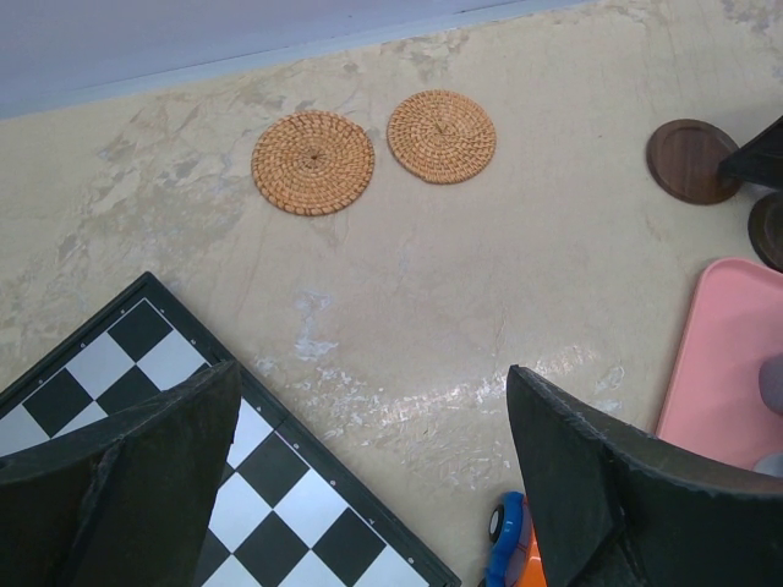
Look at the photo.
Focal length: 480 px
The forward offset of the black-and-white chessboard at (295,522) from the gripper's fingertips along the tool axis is 0.017 meters.
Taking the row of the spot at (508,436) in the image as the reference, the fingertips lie above it.
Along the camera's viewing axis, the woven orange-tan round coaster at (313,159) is 0.420 meters out.
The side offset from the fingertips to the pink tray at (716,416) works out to 0.252 meters to the right.
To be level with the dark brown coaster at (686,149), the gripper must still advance 0.313 meters.
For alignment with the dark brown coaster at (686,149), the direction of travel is right.
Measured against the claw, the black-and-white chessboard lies left.
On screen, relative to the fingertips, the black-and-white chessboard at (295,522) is lower.
